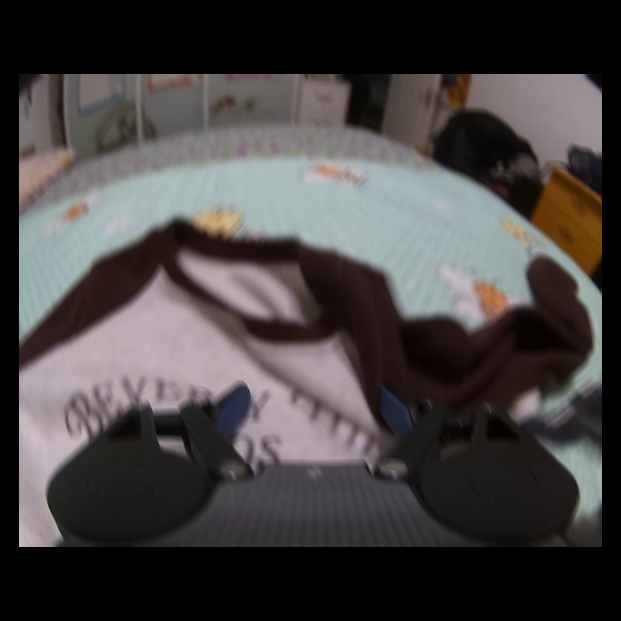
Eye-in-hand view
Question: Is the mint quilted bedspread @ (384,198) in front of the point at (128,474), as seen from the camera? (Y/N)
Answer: N

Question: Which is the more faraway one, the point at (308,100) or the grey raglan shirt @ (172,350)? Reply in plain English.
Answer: Of the point at (308,100) and the grey raglan shirt @ (172,350), the more remote from the camera is the point at (308,100).

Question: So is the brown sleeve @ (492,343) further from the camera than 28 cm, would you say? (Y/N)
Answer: N

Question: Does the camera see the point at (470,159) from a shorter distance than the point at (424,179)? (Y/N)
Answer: N

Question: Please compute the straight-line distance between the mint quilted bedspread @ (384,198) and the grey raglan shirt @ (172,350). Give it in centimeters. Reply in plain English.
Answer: The direct distance between the mint quilted bedspread @ (384,198) and the grey raglan shirt @ (172,350) works out to 41.4 cm.

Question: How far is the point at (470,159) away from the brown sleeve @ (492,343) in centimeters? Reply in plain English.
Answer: Straight-line distance, the point at (470,159) to the brown sleeve @ (492,343): 160.9 cm.

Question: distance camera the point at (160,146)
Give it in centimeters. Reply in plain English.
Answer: From the lens, the point at (160,146) is about 73.8 cm away.

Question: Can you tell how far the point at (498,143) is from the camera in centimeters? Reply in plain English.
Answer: Relative to the camera, the point at (498,143) sits at a depth of 108.8 cm.

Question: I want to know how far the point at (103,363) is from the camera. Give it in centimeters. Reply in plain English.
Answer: The range from the camera to the point at (103,363) is 15.4 cm.

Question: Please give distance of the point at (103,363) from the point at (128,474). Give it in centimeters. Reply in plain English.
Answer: The point at (103,363) and the point at (128,474) are 15.3 cm apart.

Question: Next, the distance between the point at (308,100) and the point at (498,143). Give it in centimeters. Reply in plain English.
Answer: The distance separating the point at (308,100) and the point at (498,143) is roughly 143.1 cm.

